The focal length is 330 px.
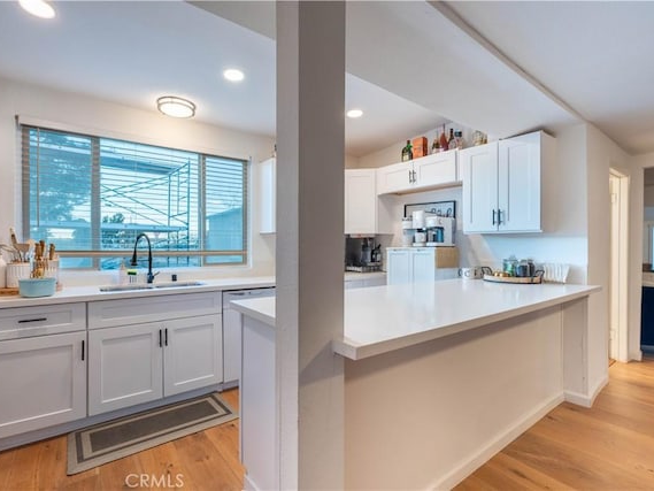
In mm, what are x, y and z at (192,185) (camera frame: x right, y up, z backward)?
(-1364, 605, -3269)

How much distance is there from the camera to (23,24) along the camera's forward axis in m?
1.78

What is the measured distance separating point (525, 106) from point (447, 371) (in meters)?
1.84

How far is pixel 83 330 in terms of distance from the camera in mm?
2102

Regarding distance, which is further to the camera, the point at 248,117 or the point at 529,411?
the point at 248,117

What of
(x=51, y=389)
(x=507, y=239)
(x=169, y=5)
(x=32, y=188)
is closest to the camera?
(x=169, y=5)

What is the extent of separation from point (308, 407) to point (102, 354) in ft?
6.12

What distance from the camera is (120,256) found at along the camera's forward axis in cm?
286

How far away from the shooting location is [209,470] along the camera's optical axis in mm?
1765

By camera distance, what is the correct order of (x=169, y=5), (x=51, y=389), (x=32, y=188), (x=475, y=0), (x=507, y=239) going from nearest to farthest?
(x=475, y=0)
(x=169, y=5)
(x=51, y=389)
(x=32, y=188)
(x=507, y=239)

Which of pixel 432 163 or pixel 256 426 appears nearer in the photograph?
pixel 256 426

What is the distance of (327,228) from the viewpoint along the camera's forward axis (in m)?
1.07

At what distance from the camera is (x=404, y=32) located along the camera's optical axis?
1462 millimetres

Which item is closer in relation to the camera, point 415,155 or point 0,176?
point 0,176

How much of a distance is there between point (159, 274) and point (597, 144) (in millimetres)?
3924

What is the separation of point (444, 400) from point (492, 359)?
47 centimetres

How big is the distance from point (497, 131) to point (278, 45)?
2230 mm

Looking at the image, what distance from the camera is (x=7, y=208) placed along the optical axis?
7.63 ft

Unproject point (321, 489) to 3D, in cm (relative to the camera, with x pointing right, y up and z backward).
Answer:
(-2, -80, -108)

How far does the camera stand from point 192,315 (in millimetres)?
2570

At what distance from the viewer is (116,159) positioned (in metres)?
2.84

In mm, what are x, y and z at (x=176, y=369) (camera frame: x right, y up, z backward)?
(-1161, -955, -2481)

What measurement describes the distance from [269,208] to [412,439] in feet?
8.49
